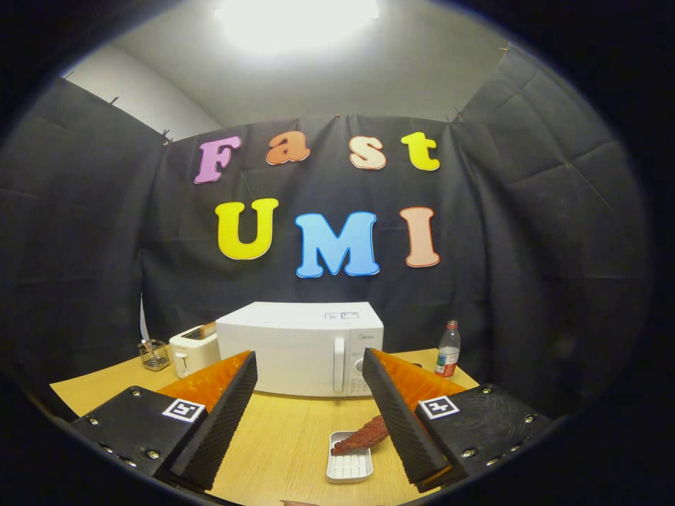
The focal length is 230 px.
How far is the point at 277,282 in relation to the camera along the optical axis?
0.916m

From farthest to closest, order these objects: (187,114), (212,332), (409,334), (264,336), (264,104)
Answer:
(264,104)
(187,114)
(409,334)
(212,332)
(264,336)

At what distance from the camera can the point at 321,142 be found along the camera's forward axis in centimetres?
104.5

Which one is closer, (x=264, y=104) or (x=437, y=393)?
(x=437, y=393)

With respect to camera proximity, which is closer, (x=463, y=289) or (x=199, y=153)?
(x=463, y=289)

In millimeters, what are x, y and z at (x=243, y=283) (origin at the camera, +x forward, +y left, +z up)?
(915, 398, -149)

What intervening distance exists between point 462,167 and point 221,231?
1.224 meters

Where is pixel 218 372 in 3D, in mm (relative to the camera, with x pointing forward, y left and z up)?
(100, 65, -78)

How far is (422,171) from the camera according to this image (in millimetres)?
1012

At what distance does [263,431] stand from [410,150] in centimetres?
134.8

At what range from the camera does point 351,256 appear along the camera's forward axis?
93.0 centimetres

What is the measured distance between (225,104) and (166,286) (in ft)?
7.725

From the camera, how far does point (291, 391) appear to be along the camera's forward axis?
456 mm

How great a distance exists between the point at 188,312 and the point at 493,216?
147.9 cm

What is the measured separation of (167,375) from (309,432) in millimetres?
481

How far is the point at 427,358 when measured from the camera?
2.266ft

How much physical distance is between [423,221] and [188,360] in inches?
40.86

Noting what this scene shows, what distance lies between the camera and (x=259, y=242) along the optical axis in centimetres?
94.6

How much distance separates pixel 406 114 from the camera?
113.2 centimetres

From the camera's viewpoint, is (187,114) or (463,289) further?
(187,114)

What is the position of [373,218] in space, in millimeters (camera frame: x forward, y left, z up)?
(959, -152, 169)

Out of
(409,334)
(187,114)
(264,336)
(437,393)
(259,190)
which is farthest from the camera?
(187,114)

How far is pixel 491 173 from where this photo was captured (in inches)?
33.10
